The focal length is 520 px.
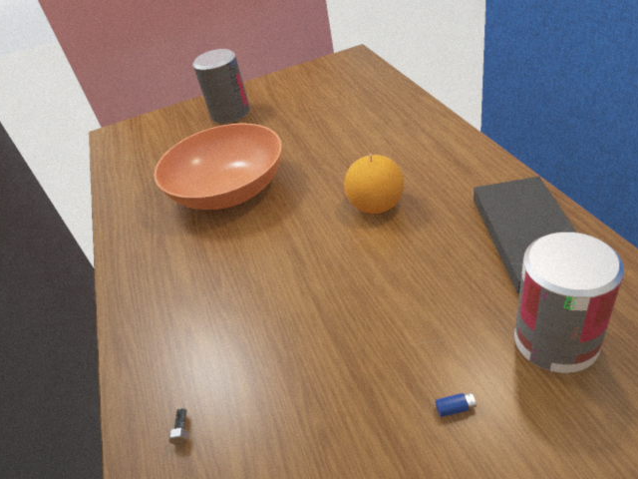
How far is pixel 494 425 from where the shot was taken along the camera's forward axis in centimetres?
44.8

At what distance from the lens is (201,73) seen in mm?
877

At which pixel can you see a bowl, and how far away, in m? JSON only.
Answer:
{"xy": [219, 166], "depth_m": 0.821}

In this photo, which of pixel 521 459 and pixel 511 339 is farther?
pixel 511 339

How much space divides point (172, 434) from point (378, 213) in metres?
0.355

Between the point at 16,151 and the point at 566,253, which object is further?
the point at 16,151

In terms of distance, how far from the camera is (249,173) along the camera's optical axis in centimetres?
79.9

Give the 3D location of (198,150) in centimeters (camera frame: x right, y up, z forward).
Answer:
(-18.8, 14.0, 82.0)

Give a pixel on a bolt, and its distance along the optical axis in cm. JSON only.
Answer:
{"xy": [179, 428], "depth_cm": 47.9}

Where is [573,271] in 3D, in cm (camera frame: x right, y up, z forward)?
(20.2, -2.6, 41.6)

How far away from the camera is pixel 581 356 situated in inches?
17.82

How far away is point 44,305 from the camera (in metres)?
0.844

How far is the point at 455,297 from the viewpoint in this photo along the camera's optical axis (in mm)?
558

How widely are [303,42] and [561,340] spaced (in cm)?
106.4

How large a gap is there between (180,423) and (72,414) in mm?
406

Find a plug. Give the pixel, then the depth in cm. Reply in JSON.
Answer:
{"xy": [455, 404], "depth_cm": 45.5}

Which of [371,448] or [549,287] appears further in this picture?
[371,448]

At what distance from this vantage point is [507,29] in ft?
3.684

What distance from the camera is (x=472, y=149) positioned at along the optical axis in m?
0.755

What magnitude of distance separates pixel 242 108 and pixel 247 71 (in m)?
0.411

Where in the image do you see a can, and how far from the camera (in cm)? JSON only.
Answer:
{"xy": [566, 300], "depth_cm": 40.9}
